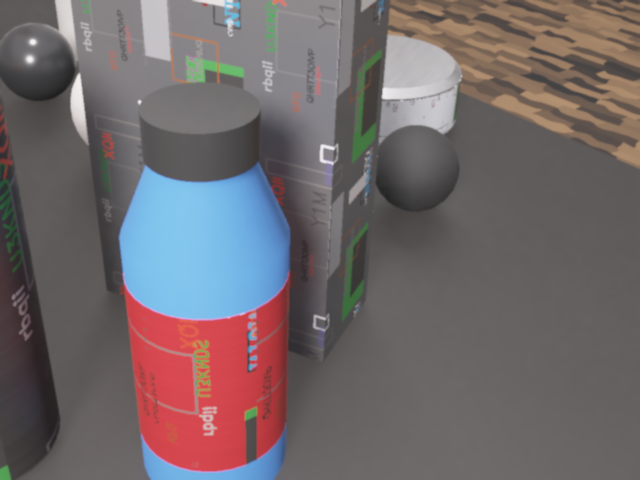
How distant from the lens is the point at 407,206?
0.395 metres

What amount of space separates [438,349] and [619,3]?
9.653 ft

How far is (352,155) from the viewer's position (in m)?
0.287

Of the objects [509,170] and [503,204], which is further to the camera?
[509,170]

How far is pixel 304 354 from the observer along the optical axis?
1.046ft

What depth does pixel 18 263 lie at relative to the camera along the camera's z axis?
23.5 cm

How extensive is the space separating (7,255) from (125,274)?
31 millimetres

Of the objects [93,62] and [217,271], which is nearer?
[217,271]

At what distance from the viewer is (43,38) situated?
0.470m

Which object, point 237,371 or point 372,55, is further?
point 372,55

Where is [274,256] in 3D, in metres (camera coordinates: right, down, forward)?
(-0.012, 0.004, 0.225)

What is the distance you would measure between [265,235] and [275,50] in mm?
67

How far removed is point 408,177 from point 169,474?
0.589ft

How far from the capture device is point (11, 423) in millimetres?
251

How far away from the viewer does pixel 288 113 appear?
0.269 meters

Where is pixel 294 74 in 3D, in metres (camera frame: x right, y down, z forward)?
(-0.008, -0.050, 0.261)

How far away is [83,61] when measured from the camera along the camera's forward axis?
0.293 m
